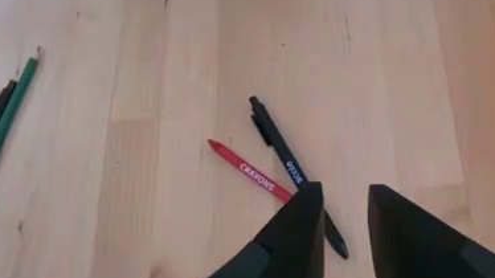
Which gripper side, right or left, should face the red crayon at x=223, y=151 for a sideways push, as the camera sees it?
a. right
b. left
b
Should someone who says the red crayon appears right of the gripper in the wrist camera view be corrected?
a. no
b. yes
b
